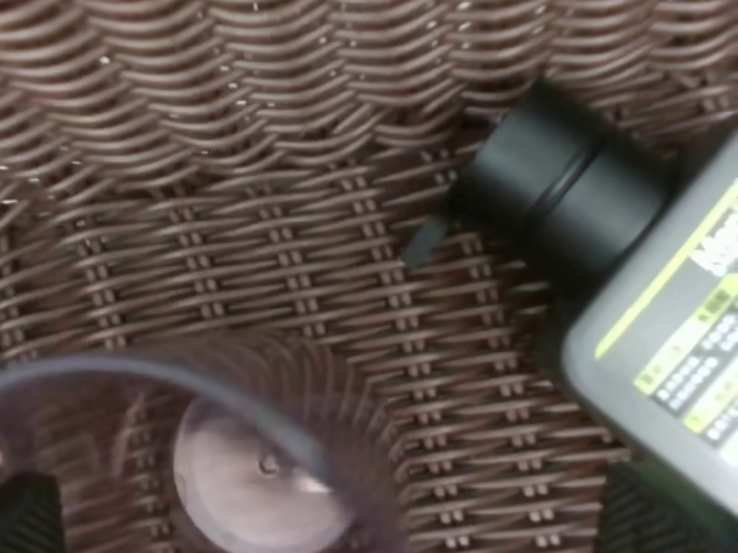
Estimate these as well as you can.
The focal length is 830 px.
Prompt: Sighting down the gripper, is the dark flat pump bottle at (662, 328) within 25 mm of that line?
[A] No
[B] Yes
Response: [A] No

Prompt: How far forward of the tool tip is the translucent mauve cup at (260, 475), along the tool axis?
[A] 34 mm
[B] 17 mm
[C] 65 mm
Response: [C] 65 mm

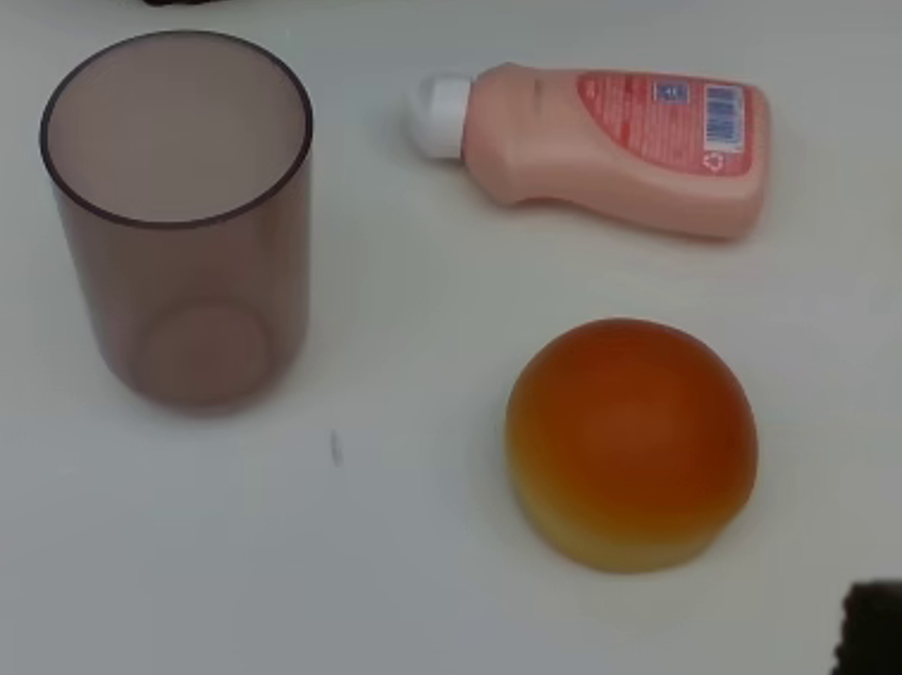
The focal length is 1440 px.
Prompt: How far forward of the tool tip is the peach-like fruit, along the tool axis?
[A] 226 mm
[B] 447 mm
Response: [A] 226 mm

